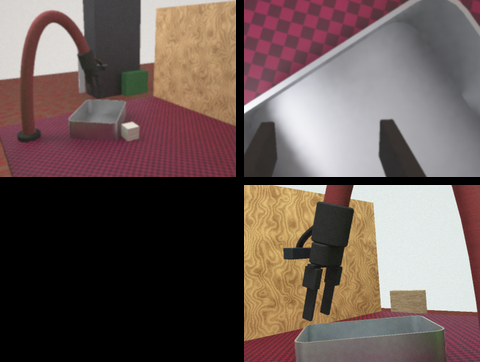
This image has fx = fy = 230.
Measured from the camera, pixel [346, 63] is 22.5 cm away.
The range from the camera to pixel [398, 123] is 23.8 cm.
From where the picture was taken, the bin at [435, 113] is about 24.5 cm away.
